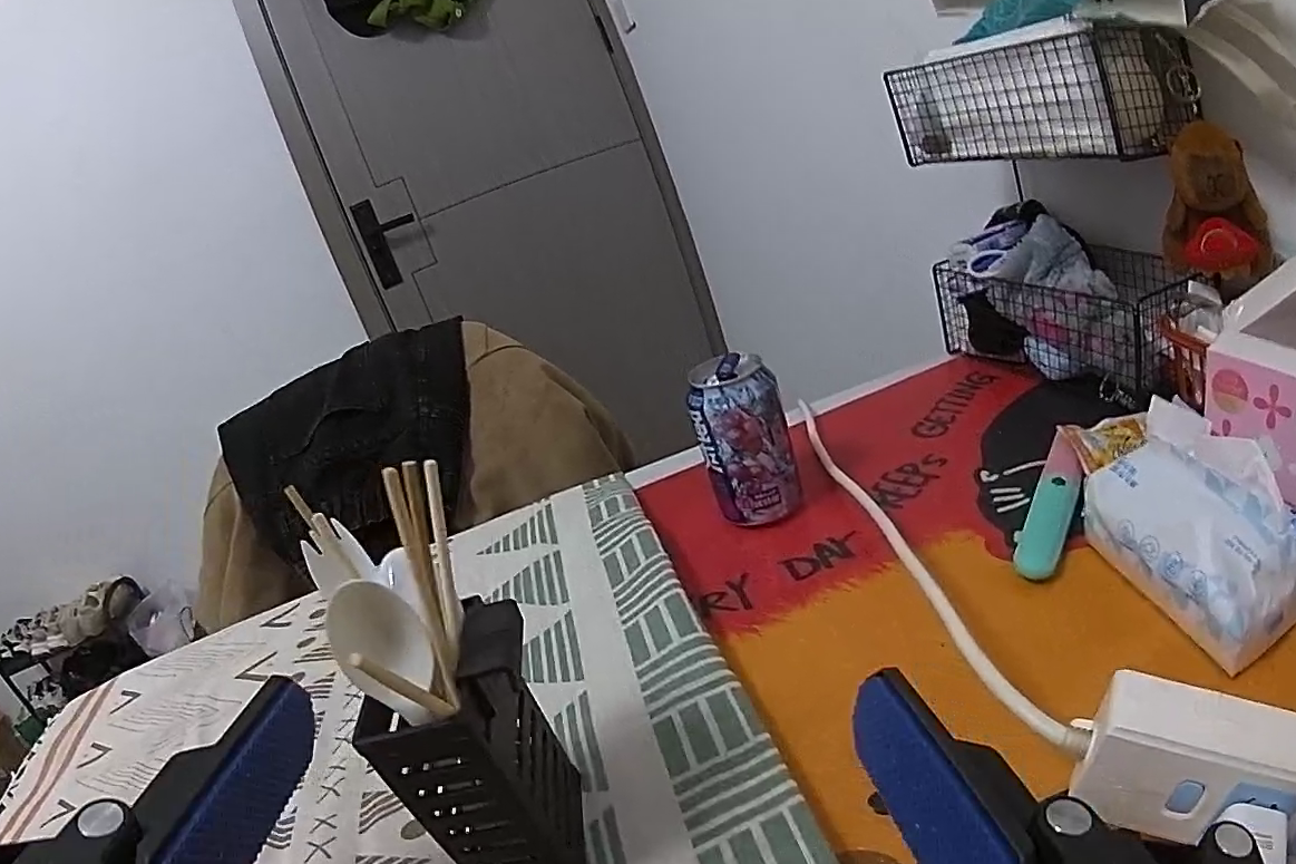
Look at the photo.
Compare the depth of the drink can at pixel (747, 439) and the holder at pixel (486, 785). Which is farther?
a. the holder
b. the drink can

b.

